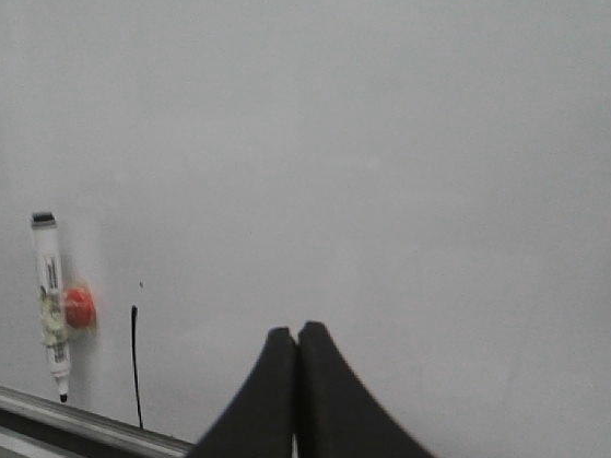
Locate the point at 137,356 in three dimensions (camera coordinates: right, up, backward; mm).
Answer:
(-114, -86, -363)

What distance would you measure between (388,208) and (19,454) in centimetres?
38.6

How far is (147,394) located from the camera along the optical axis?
366 mm

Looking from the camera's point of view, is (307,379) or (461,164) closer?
(307,379)

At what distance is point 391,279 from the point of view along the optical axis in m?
0.269

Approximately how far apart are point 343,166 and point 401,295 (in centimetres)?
7.1

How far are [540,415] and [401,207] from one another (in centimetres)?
11.3

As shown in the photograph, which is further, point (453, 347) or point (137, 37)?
point (137, 37)

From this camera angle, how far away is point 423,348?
0.880ft

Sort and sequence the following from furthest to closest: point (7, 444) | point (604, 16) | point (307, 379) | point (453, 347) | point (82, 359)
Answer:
point (7, 444)
point (82, 359)
point (453, 347)
point (604, 16)
point (307, 379)

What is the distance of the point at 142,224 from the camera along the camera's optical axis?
1.114 feet

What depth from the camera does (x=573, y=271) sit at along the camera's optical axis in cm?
23.0

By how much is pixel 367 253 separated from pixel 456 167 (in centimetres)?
6.1

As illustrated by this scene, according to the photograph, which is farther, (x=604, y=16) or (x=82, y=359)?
(x=82, y=359)

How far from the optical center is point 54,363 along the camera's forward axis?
36.9cm

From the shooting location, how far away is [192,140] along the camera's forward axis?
310 mm

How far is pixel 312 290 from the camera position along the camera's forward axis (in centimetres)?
29.1

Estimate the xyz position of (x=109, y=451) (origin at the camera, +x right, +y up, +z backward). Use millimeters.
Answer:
(-145, -165, -400)

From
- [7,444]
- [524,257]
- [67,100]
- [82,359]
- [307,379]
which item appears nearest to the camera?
[307,379]

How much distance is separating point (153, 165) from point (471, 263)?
195 mm

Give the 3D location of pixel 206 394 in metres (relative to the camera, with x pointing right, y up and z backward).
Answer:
(-0.063, -0.104, -0.340)

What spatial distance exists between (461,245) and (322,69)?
10.9 centimetres

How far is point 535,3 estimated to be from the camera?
0.219m
